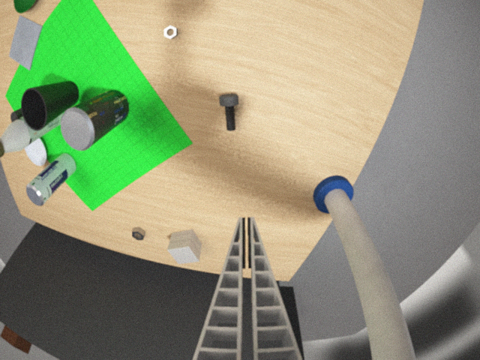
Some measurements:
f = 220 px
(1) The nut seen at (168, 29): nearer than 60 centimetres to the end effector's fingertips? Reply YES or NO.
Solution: YES
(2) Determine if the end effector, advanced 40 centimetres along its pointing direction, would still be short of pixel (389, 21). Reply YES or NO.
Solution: NO
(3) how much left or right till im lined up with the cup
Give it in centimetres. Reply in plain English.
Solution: The arm's lateral step to align the jaws with the cup is 30.6 centimetres to the left.
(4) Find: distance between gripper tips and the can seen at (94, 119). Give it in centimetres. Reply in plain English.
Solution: Distance from the claw tips to the can seen at (94, 119) is estimated at 24.8 centimetres.
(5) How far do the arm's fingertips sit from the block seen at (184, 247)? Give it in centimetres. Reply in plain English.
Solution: Measured from the fingertips, the block seen at (184, 247) is 35.5 centimetres away.
